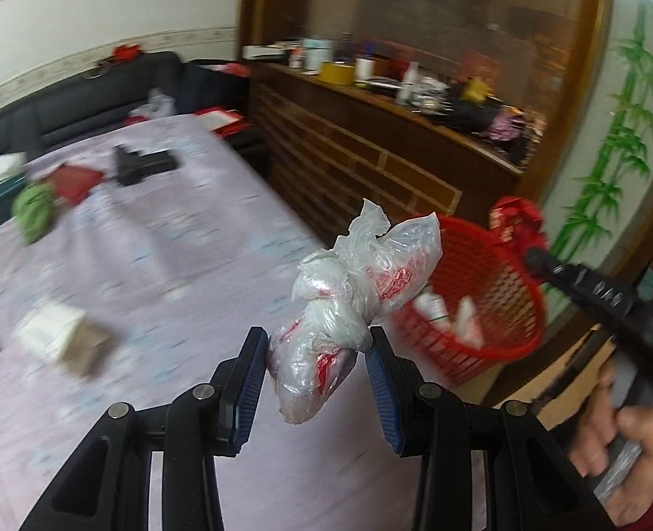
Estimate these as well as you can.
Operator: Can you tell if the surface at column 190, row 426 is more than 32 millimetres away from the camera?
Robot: Yes
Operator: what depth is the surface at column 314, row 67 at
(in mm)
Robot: 801 millimetres
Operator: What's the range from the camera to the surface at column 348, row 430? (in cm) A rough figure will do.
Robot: 20 centimetres
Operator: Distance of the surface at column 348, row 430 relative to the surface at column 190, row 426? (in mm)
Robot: 166 millimetres
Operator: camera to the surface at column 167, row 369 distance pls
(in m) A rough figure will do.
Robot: 0.20 metres
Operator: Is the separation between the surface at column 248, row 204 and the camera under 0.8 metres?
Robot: Yes
